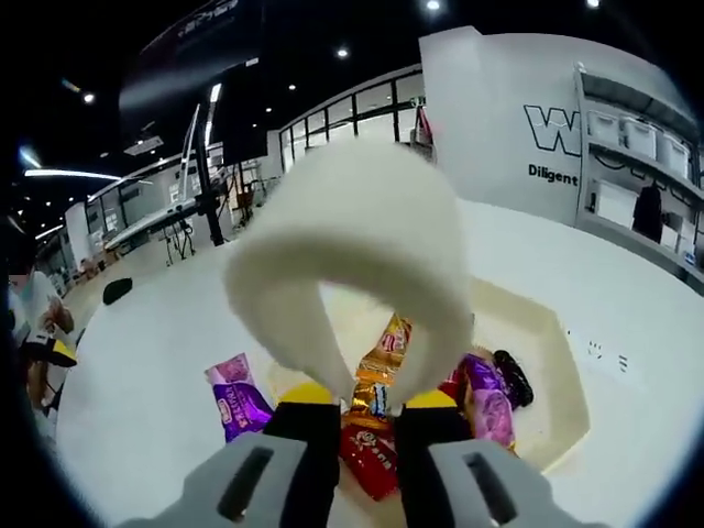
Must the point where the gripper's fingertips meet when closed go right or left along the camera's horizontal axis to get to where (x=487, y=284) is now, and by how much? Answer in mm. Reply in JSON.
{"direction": "right", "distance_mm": 100}

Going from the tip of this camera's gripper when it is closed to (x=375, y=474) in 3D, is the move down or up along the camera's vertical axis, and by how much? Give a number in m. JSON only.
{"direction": "down", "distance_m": 0.035}

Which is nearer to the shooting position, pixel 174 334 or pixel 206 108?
pixel 174 334

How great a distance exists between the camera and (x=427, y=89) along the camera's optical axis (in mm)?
1801

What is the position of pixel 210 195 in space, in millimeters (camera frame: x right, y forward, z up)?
(-455, 541, 242)

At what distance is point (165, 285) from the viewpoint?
31.9 centimetres

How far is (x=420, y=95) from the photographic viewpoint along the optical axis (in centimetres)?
242.8

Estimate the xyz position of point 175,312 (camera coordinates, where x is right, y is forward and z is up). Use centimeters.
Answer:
(-26.6, 24.2, -5.0)

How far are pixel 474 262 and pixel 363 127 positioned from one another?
4024 millimetres

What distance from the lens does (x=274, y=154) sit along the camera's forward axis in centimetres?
482.4

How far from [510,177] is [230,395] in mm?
2504

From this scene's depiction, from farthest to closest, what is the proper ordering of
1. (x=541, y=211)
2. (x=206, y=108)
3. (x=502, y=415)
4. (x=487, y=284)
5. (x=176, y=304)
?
1. (x=206, y=108)
2. (x=541, y=211)
3. (x=176, y=304)
4. (x=487, y=284)
5. (x=502, y=415)

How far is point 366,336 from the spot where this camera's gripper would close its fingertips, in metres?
0.057

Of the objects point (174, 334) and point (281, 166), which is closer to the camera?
point (174, 334)

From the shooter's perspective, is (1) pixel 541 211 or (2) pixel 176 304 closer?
(2) pixel 176 304

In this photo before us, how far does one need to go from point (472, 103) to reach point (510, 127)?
44.3cm

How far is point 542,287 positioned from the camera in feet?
0.771

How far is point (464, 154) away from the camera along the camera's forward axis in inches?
76.42

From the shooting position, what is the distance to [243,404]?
11.7 centimetres

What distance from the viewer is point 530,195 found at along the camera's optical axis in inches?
68.10

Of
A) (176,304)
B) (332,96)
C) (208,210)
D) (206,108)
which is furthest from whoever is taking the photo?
(332,96)

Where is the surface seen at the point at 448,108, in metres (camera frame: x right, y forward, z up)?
(0.845, 1.785, 1.722)

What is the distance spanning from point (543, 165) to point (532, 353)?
2.334 m

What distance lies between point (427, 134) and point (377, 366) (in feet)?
8.015

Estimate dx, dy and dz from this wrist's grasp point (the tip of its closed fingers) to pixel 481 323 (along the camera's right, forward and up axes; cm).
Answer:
(9.0, 5.4, 1.5)

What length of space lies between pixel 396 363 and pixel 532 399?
0.318 feet

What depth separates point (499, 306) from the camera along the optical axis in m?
0.180
